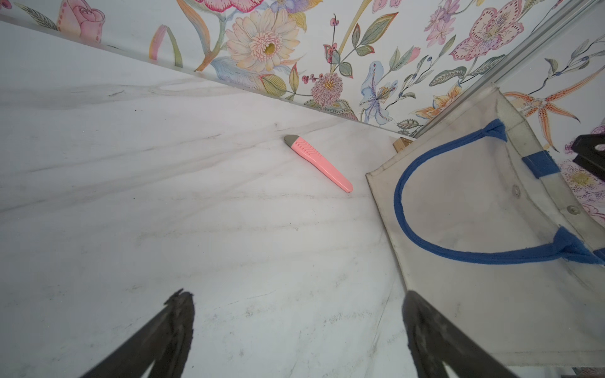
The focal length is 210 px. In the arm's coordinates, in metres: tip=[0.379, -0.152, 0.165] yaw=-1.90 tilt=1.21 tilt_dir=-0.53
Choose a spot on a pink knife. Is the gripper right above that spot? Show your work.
Pink knife: pixel (299, 145)
Spot straight below the gripper: (222, 339)
Gap right in the picture ~ 0.070 m
Gap up in the picture ~ 0.277 m
Picture right, in the arm's axes = (cos(yaw), sin(yaw)) = (cos(-1.90), sin(-1.90)) = (-0.323, -0.946)
Picture up, in the arm's axes = (-sin(yaw), cos(yaw)) = (0.946, -0.323)
Move = gap right * picture right + gap up * picture up = 0.070 * (-0.323, -0.946) + 0.277 * (0.946, -0.323) = (0.239, -0.156) m
Target = tip + move = (0.379, -0.152) + (0.239, -0.156) = (0.618, -0.308) m
Length of the move = sqrt(0.239**2 + (-0.156)**2) = 0.285 m
Lined up (within 0.02 m)? 0.285 >= 0.02, so no
